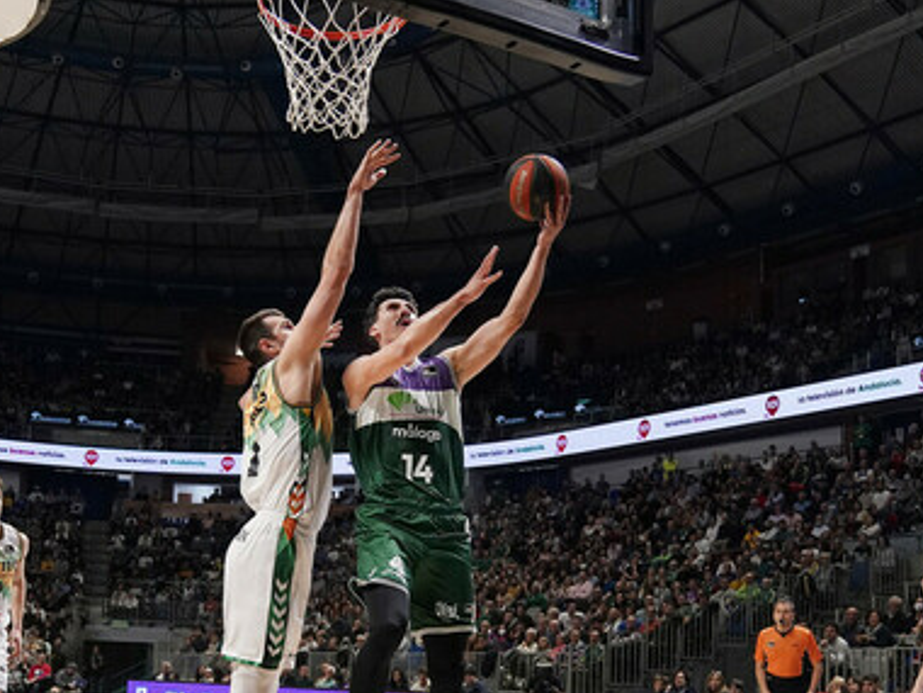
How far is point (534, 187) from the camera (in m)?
5.988
